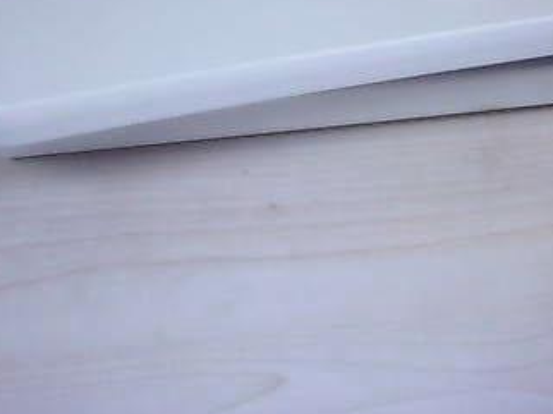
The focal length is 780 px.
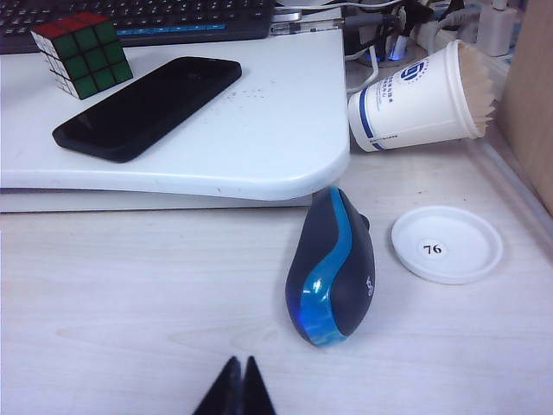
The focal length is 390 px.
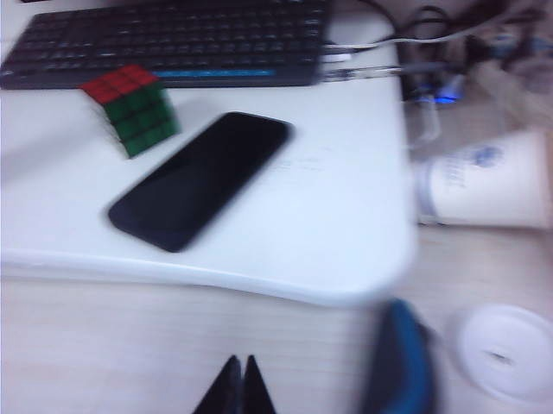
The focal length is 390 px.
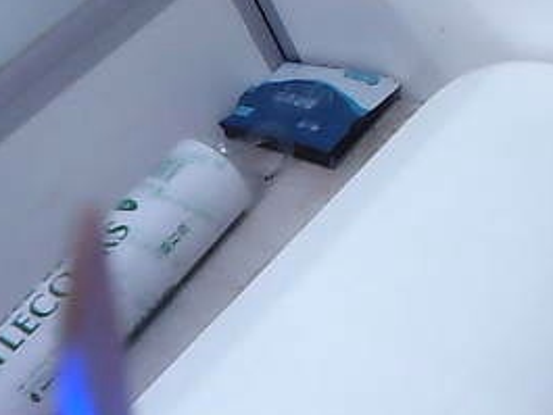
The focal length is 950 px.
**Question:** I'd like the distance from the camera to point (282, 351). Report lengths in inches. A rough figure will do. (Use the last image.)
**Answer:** about 19 in

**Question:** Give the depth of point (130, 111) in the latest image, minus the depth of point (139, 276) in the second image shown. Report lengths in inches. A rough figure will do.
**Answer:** 17 in

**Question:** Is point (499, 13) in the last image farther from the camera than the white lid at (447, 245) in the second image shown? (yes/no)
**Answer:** yes

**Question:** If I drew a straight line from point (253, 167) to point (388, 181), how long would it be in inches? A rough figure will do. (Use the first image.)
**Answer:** about 2 in

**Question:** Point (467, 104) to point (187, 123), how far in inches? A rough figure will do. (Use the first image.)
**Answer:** about 4 in

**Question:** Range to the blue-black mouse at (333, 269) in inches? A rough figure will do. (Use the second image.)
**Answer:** about 8 in

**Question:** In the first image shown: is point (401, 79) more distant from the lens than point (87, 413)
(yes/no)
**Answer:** yes

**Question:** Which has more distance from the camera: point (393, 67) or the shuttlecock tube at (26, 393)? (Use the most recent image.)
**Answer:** point (393, 67)

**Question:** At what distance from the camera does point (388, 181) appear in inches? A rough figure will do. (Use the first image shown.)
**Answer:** about 12 in

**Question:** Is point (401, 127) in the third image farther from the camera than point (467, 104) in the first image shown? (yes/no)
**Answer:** yes

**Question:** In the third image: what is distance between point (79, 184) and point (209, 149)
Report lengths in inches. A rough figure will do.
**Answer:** about 5 in

